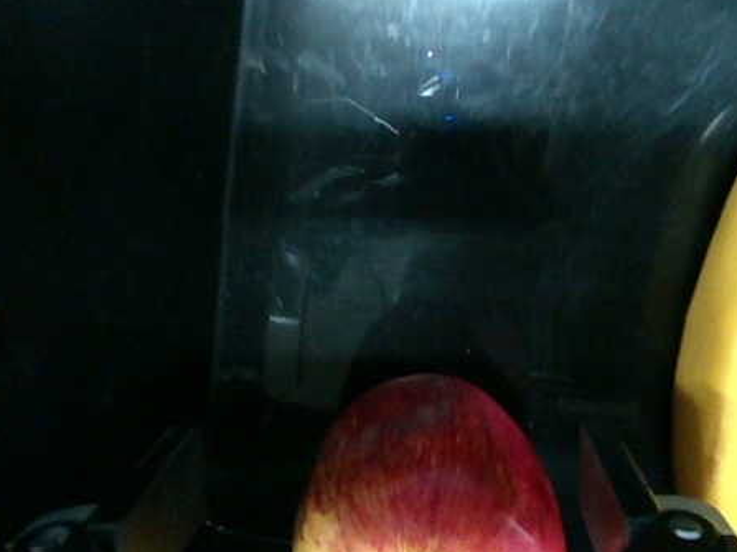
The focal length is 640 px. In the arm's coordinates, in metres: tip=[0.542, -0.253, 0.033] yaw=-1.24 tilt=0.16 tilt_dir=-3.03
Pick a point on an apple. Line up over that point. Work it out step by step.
Apple: pixel (432, 490)
Spot straight below the gripper: (395, 439)
Offset right in the image ≈ 0.009 m
Offset up in the image ≈ -0.003 m
Image right, in the arm's axes = (cos(yaw), sin(yaw)) = (cos(-1.24), sin(-1.24)) = (0.325, -0.946)
Image up, in the arm's axes = (-sin(yaw), cos(yaw)) = (0.946, 0.325)
Move = offset right × image right + offset up × image up = 0.009 × (0.325, -0.946) + (-0.003) × (0.946, 0.325) = (0.000, -0.009) m
New position = tip + move = (0.542, -0.253) + (0.000, -0.009) = (0.542, -0.262) m
Distance to move = √(0.000² + (-0.009)²) = 0.009 m
Lined up to begin with (within 0.02 m)? 0.009 < 0.02, so yes
